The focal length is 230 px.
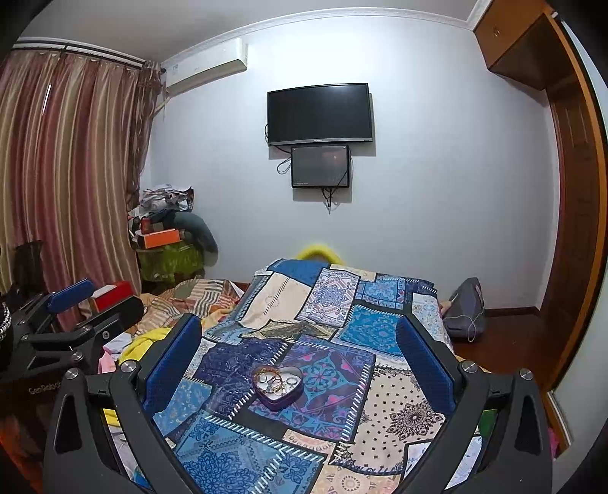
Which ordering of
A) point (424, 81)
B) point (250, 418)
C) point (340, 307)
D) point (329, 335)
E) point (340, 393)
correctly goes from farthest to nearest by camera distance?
point (424, 81) > point (340, 307) > point (329, 335) > point (340, 393) > point (250, 418)

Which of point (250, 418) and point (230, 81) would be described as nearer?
point (250, 418)

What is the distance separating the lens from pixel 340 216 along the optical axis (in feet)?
5.249

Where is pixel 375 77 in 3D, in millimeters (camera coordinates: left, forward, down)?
(-560, 1258, -1228)

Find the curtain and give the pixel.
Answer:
[68,171]

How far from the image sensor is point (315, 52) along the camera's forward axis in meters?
1.303

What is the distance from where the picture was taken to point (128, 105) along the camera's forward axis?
1443mm

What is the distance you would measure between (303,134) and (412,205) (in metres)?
0.877

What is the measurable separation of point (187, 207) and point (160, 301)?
97.7 cm

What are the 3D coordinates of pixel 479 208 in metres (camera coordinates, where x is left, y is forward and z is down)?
(-1.311, 1.278, -0.306)

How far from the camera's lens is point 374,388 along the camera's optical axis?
39.2 centimetres

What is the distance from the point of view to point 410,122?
1286 millimetres

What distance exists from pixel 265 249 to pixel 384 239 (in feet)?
2.932

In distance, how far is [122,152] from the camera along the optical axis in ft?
5.067

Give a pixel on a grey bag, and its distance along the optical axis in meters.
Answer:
[465,311], 1.221 meters

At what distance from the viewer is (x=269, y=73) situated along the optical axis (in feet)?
4.744

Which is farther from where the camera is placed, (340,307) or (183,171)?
(183,171)

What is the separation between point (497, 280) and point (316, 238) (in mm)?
1526

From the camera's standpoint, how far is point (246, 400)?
37.5 cm
